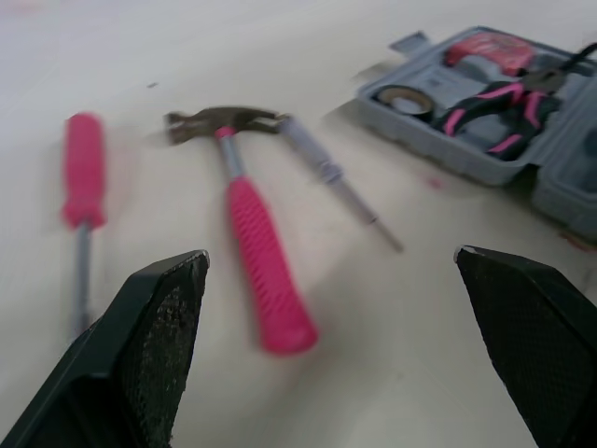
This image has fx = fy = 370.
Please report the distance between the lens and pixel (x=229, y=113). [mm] 240 mm.
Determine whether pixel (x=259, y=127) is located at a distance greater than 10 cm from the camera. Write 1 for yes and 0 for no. 1
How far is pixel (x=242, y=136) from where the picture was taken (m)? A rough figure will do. 0.24 m.
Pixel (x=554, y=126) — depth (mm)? 227 mm.
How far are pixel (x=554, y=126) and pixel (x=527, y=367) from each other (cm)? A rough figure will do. 21 cm.
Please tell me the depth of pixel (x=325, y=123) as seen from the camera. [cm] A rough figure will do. 25 cm.
